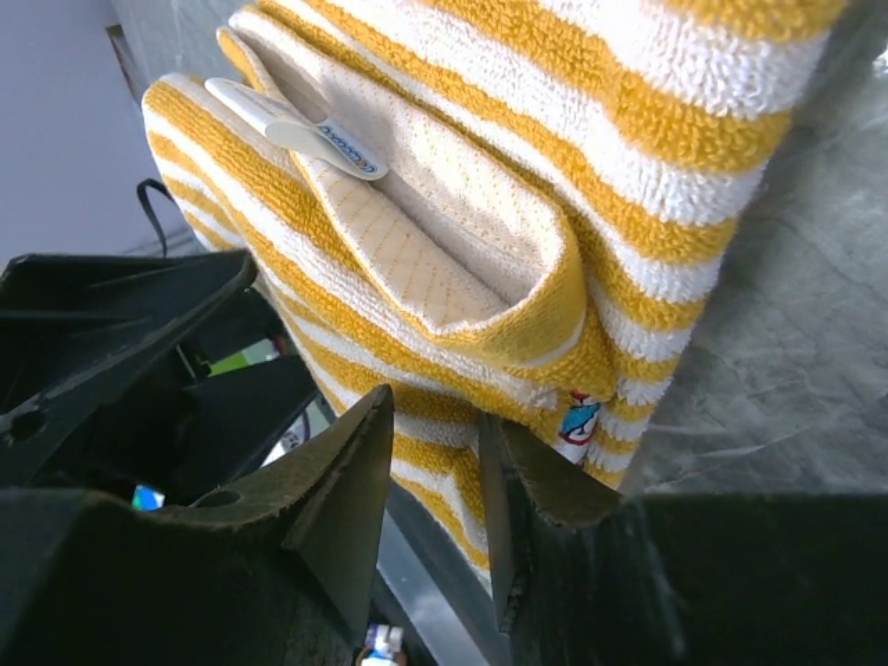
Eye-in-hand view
### distance left right from fingers to the striped towel at column 577, row 149? In metres, please.
0.024 m right

### Measure how far the white care label at column 279, row 121 is from the gripper's fingertips. In metres, please.
0.078 m

### Let me know the depth of the striped towel at column 577, row 149. In metres, please.
0.083 m

